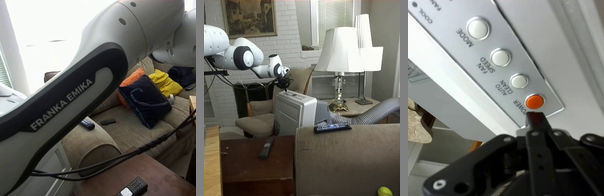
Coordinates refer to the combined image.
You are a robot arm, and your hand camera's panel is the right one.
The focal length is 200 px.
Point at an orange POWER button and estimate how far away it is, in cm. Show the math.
Pixel: (534, 101)
Endpoints: (524, 101), (544, 101)
Apparent span = 544 - 524 = 20 px
Actual span ≈ 1.7 cm
Distance = focal length × actual span / apparent span = 200 × 1.7 / 20 = 17.0 cm
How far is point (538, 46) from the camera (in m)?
0.14
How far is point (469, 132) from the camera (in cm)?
29.1
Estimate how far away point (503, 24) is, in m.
0.12
